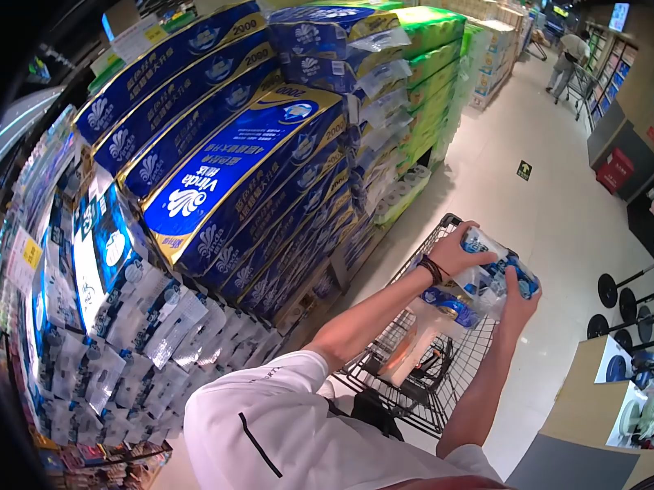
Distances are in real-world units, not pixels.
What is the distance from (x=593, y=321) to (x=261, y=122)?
244.7 centimetres

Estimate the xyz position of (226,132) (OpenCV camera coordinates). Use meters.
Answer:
(-0.266, -0.288, 0.565)

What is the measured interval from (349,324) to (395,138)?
695mm

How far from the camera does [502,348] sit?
329 millimetres

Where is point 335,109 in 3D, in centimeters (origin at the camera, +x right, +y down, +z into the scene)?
(1.1, -33.5, 55.9)

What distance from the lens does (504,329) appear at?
0.340m

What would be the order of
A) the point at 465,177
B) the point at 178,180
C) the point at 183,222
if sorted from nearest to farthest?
the point at 183,222 < the point at 178,180 < the point at 465,177

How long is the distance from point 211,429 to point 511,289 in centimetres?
49.0

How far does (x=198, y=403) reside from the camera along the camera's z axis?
7.36 inches

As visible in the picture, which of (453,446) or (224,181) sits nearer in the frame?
(453,446)

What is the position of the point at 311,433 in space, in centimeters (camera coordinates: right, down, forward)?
(-2.3, 19.2, 20.6)

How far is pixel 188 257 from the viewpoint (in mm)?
448

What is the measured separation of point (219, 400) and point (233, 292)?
1.587ft

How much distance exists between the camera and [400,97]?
0.667m

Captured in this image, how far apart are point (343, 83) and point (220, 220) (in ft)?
1.450

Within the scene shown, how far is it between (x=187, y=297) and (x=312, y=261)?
561mm

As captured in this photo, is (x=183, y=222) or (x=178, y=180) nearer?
(x=183, y=222)

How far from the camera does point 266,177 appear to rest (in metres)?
0.516

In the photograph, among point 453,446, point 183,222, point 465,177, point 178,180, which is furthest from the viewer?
point 465,177

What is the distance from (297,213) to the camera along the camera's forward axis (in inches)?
28.18

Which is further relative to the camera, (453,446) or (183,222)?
(183,222)

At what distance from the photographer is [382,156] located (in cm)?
86.0

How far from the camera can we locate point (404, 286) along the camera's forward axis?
0.417m
